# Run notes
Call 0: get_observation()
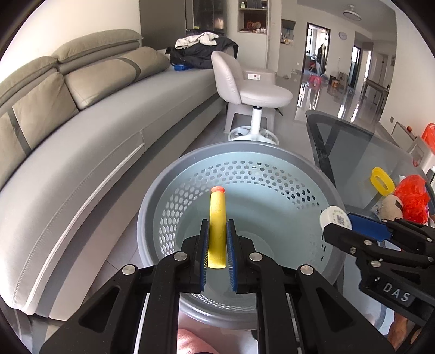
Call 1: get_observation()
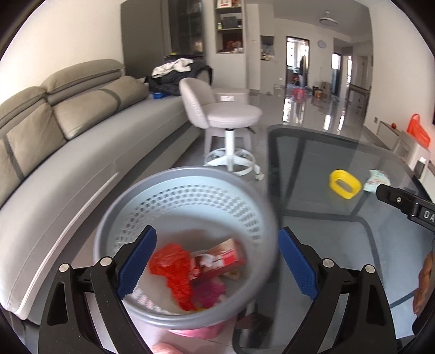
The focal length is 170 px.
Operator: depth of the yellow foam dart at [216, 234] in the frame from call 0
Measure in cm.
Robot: Looks like 11.3 cm.
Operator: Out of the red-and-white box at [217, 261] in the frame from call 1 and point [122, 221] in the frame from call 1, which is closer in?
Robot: The closer one is point [122, 221] in the frame from call 1.
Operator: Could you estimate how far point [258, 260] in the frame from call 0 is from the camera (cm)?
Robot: It's 7.2 cm away.
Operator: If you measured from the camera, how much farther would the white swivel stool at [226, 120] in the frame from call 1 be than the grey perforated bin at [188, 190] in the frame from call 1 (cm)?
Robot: By about 34.4 cm.
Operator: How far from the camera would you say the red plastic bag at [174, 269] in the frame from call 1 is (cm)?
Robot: About 28.6 cm from the camera.
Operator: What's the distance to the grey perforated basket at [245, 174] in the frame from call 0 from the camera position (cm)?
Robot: Maybe 30.6 cm.
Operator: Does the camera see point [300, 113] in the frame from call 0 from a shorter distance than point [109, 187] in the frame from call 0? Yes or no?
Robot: no
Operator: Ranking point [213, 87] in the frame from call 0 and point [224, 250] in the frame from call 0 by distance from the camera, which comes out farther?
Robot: That would be point [213, 87] in the frame from call 0.
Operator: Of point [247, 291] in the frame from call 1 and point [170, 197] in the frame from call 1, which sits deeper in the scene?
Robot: Point [170, 197] in the frame from call 1 is further away.
